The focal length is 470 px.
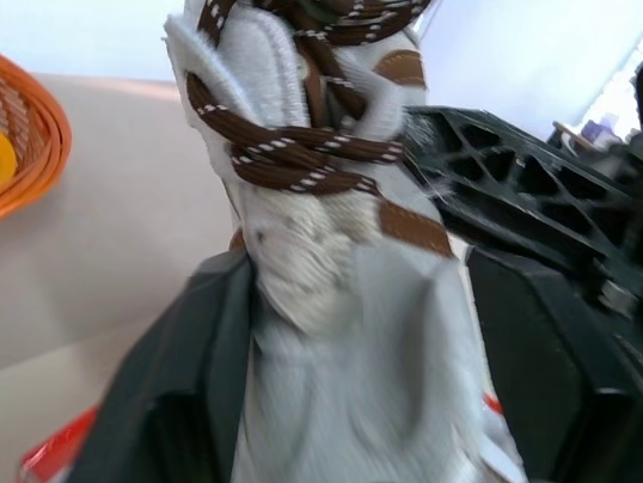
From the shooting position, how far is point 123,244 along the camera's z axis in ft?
1.23

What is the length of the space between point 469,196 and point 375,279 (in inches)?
1.40

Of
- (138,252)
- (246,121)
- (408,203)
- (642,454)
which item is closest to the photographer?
(642,454)

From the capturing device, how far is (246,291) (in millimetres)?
86

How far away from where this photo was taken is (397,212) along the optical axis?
0.344 feet

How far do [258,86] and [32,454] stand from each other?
0.16m

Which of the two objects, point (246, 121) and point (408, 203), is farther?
point (408, 203)

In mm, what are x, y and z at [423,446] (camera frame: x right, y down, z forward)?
(19, 37, 85)

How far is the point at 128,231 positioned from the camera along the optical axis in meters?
0.39

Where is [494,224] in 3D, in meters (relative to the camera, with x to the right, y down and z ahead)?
(0.043, -0.004, 0.118)

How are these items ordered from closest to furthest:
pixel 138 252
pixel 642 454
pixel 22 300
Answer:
pixel 642 454
pixel 22 300
pixel 138 252

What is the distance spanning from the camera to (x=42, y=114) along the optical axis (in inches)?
14.11

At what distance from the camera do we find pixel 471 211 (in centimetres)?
11.7

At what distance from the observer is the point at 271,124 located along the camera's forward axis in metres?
0.09

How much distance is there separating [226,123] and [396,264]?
0.04 metres

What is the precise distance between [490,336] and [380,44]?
7.0 cm

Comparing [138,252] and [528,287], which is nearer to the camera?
[528,287]

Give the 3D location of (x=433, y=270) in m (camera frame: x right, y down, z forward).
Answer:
(0.024, 0.006, 0.102)

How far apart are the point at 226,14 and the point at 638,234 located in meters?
0.11

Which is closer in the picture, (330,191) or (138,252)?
(330,191)

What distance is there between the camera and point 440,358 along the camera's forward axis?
0.09 meters

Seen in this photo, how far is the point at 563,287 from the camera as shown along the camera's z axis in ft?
0.25
